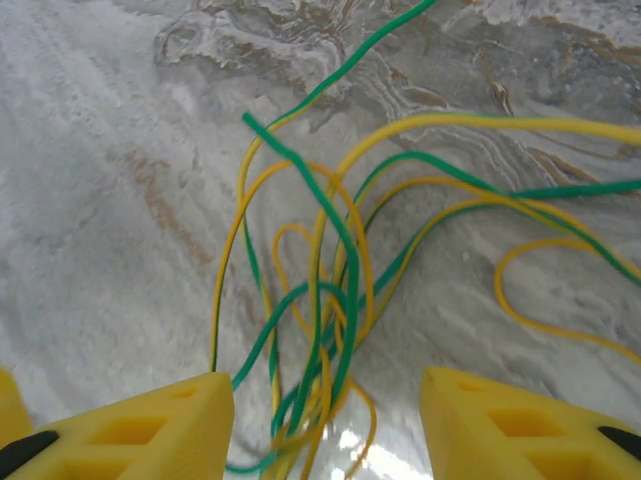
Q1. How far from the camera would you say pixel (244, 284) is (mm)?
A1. 155 mm

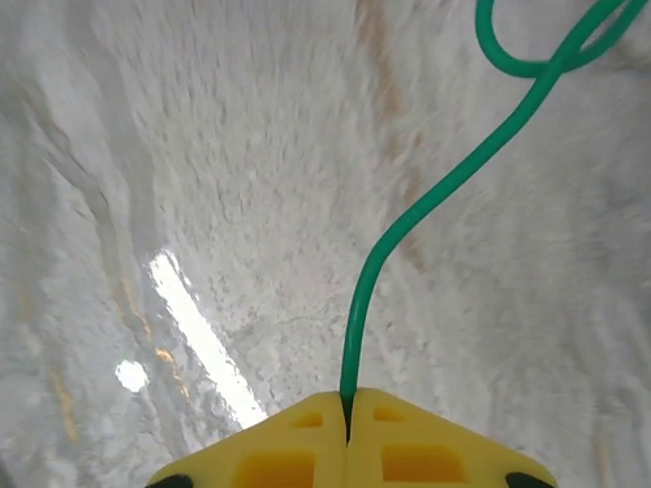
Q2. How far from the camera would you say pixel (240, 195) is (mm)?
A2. 181 mm

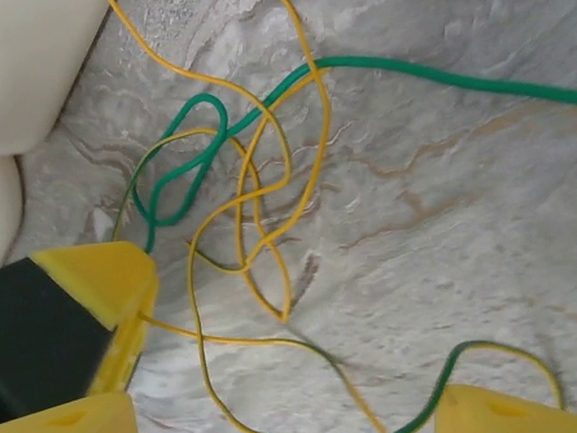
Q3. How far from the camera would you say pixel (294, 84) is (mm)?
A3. 173 mm

